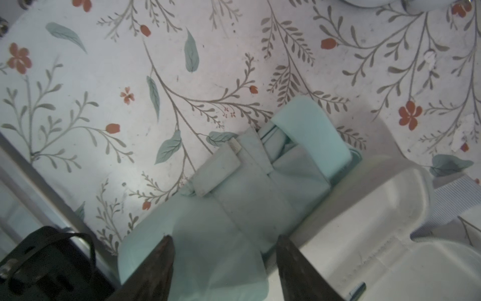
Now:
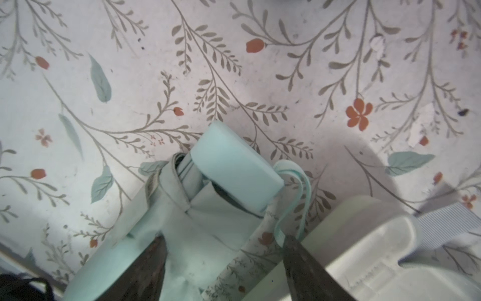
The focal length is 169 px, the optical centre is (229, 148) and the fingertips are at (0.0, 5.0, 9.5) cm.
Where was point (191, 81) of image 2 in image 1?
[269, 64]
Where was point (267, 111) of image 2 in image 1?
[331, 101]
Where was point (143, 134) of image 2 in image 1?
[218, 105]
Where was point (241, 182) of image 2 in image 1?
[322, 149]
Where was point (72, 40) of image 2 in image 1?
[176, 15]
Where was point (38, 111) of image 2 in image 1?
[129, 71]
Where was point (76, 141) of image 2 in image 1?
[156, 103]
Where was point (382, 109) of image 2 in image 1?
[430, 113]
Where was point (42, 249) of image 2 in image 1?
[95, 204]
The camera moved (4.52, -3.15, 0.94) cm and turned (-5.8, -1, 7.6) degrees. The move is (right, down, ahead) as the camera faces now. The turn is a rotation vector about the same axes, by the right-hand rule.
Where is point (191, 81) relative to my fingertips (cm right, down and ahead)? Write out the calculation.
Same point in image 1: (269, 64)
Lens distortion: small
Corrected for the turn = (269, 64) rotated by (5.8, 1, -7.6) degrees = (261, 36)
Shift in x = 261 − 191 = 70 px
Pixels from centre = 261 − 229 = 32 px
Depth = (focal length × move right − pixels from centre × move ahead) ÷ shift = (169 × 4.52 − 32 × 0.94) ÷ 70 = (763.88 − 30.08) ÷ 70 = 733.8 ÷ 70 = 10.5 cm
Right of the camera ≈ -2.3 cm
Down from the camera ≈ -3.9 cm
Offset = (right, down, depth) − fingertips = (-2.3, -3.9, 10.5) − (0.0, 5.0, 9.5) = (-2.3, -8.9, 1.0) cm
Between the fingers? no
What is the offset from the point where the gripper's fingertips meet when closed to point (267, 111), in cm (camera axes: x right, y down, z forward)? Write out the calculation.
Same point in image 1: (331, 101)
Lens distortion: small
Corrected for the turn = (331, 101) rotated by (5.8, 1, -7.6) degrees = (330, 67)
Shift in x = 330 − 267 = 63 px
Pixels from centre = 330 − 229 = 101 px
Depth = (focal length × move right − pixels from centre × move ahead) ÷ shift = (169 × 4.52 − 101 × 0.94) ÷ 63 = (763.88 − 94.94) ÷ 63 = 668.94 ÷ 63 = 10.6 cm
Right of the camera = (x − centre x) × depth ÷ focal length = (267 − 229) × 10.6 ÷ 169 = 2.4 cm
Down from the camera = (y − centre y) × depth ÷ focal length = (111 − 148) × 10.6 ÷ 169 = -2.3 cm
Offset = (right, down, depth) − fingertips = (2.4, -2.3, 10.6) − (0.0, 5.0, 9.5) = (2.4, -7.3, 1.1) cm
Between the fingers? no
